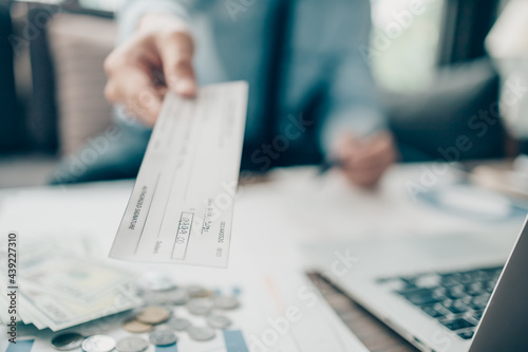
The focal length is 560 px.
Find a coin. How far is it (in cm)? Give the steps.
Location: (155, 281)
Edges: (138, 280), (175, 285)
Apparent size = sqrt((175 - 138)^2 + (285 - 280)^2) = 37 px
Actual size: about 2.8 cm
Distance from the camera = focal length * actual size / apparent size = 560 * 2.8 / 37 = 42.4 cm
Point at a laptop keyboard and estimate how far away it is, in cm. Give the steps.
Location: (449, 296)
Edges: (378, 282), (488, 300)
Apparent size = sqrt((488 - 378)^2 + (300 - 282)^2) = 111 px
Actual size: about 8.2 cm
Distance from the camera = focal length * actual size / apparent size = 560 * 8.2 / 111 = 41.4 cm
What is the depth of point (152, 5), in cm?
42.9
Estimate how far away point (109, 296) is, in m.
0.38
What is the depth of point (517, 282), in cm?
31.9
